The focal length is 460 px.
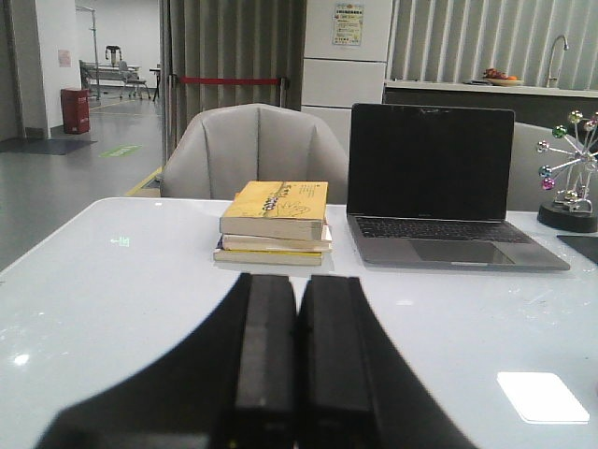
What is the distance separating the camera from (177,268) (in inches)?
24.76

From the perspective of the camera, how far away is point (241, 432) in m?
0.07

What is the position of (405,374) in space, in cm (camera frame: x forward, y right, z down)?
(8.1, 1.9, 3.0)

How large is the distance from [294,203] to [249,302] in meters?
0.61

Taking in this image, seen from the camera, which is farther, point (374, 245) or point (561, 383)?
point (374, 245)

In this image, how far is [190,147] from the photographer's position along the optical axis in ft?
3.76

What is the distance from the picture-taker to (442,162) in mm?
852

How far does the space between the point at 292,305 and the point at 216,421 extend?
0.137 feet

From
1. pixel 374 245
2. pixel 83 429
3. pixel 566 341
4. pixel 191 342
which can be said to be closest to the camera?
pixel 83 429

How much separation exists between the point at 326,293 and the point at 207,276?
527 millimetres

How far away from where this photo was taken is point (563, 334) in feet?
1.68

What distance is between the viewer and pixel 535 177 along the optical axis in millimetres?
1073

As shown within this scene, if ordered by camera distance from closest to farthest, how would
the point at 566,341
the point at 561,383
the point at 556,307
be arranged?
1. the point at 561,383
2. the point at 566,341
3. the point at 556,307

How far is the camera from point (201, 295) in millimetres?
563

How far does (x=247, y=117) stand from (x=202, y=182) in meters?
0.22

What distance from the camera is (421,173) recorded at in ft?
2.80

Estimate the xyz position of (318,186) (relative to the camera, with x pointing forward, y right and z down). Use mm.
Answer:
(811, 33, -30)

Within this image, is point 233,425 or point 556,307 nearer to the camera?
point 233,425

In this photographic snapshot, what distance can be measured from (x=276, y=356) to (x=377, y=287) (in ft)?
1.75

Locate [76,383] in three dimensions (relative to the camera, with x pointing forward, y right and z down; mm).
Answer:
(403, -195, 156)

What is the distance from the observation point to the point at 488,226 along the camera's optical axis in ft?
2.73

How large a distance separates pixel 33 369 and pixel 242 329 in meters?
0.42

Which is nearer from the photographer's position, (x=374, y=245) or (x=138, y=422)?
(x=138, y=422)
